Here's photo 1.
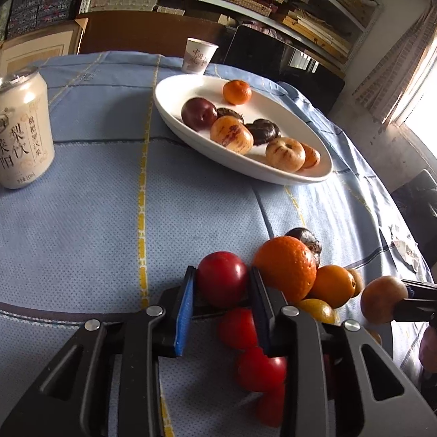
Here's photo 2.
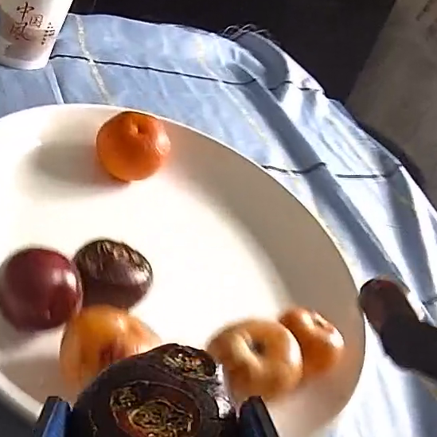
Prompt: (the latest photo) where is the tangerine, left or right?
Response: Left

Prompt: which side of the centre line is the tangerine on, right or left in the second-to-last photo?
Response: Right

